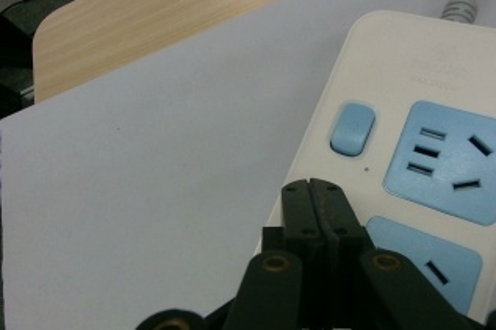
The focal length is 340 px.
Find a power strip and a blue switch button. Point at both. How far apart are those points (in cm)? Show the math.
Power strip: at (423, 133), depth ≈ 11.0 cm
Blue switch button: at (355, 118), depth ≈ 11.6 cm
Difference in the image plane ≈ 2.2 cm
Depth difference = 11.6 − 11.0 = 0.6 cm
Distance = √(difference in the image plane² + depth difference²) = √(2.2² + 0.6²) = 2.3 cm
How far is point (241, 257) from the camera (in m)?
0.145
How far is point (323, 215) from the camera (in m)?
0.083
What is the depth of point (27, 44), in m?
1.038
